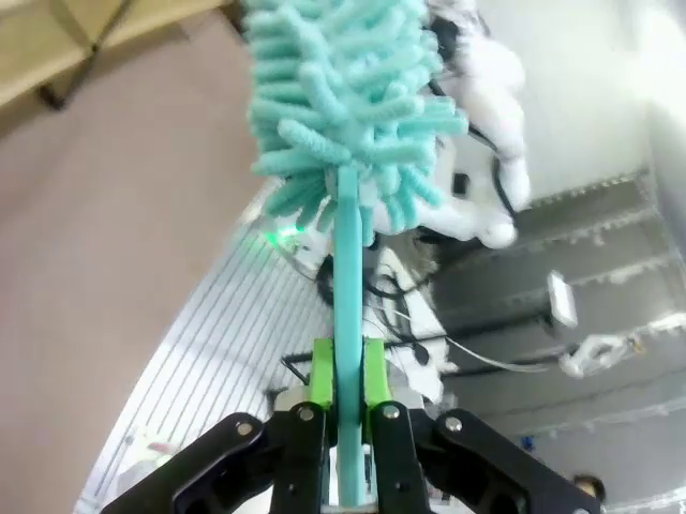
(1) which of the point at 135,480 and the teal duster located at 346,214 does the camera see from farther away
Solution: The point at 135,480 is the farther one.
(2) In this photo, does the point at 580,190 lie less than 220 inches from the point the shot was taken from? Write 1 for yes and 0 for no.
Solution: 1
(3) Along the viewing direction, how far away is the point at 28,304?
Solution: About 410 millimetres.
